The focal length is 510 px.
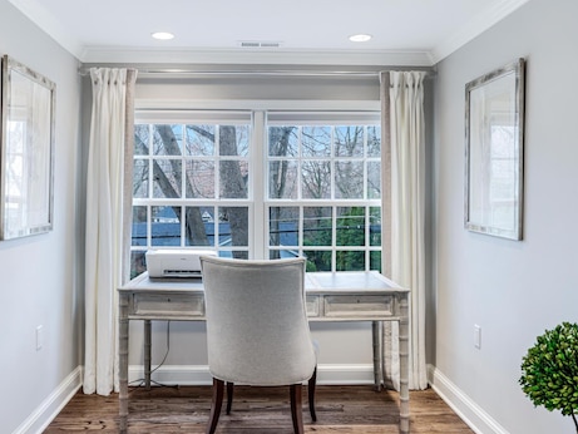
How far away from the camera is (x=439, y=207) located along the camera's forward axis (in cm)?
363

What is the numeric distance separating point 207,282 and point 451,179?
5.82 ft

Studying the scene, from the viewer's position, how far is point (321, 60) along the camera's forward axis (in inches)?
144

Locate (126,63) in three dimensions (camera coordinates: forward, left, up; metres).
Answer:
(3.53, 1.16, 1.09)

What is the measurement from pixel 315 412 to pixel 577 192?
6.27 ft

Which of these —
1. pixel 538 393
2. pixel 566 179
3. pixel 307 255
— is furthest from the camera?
pixel 307 255

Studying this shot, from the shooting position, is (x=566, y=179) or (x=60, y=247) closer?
(x=566, y=179)

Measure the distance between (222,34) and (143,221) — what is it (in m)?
1.45

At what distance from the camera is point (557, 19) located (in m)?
2.30

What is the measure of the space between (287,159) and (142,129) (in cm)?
110

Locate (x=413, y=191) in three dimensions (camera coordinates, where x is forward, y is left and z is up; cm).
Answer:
(362, -86, 18)

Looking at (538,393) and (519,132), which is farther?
(519,132)

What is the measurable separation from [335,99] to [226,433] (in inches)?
91.5

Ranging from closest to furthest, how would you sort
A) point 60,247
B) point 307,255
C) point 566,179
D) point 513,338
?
point 566,179, point 513,338, point 60,247, point 307,255

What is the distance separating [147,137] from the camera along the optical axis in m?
3.69

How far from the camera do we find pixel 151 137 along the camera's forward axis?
3689 millimetres

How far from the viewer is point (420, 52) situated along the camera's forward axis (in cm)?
365

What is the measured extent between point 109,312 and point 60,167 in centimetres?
103

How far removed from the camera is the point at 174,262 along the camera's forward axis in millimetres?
3090

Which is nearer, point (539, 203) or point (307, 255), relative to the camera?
point (539, 203)

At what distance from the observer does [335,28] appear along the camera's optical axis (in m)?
3.13

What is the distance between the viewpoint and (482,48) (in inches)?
118

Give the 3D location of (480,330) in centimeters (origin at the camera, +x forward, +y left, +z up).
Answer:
(302, -110, -65)
